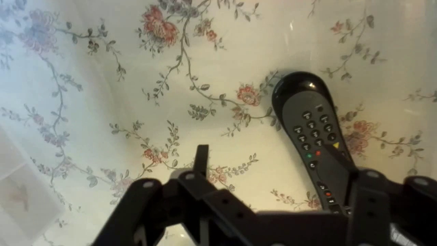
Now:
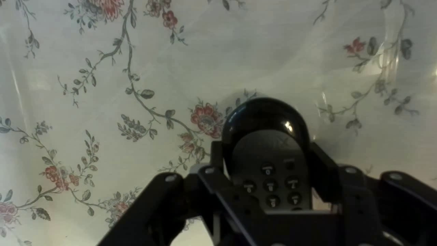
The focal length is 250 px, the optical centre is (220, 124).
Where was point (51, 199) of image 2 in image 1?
[151, 171]
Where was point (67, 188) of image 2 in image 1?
[160, 161]
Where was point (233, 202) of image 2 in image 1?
on the gripper
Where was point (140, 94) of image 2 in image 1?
[200, 88]
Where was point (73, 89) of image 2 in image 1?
[153, 95]
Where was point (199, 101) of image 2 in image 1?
[241, 84]
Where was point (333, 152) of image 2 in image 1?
[335, 97]
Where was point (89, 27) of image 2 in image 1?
[158, 52]
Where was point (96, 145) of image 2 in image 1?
[176, 128]
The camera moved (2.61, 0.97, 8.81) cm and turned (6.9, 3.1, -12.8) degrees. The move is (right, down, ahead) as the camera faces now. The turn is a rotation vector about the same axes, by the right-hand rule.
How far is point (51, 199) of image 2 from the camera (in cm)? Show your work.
In image 1: (151, 171)
Lens distortion: small
Without the rotation = (151, 171) rotated by (-6.9, -3.1, 12.8) degrees = (122, 185)
Shift in x = 122 - 51 = 71 px
Pixels from centre = 122 - 220 = -98 px
Depth = (focal length * move right - pixels from centre * move ahead) / shift = (250 * 2.61 - (-98) * 8.81) / 71 = (652.5 - (-863.38)) / 71 = 1515.88 / 71 = 21.4 cm
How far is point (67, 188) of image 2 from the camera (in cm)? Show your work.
In image 1: (160, 161)
Lens distortion: small
Without the rotation = (160, 161) rotated by (-6.9, -3.1, 12.8) degrees = (134, 177)
Shift in x = 134 - 67 = 67 px
Pixels from centre = 134 - 220 = -86 px
Depth = (focal length * move right - pixels from centre * move ahead) / shift = (250 * 2.61 - (-86) * 8.81) / 67 = (652.5 - (-757.66)) / 67 = 1410.16 / 67 = 21.0 cm
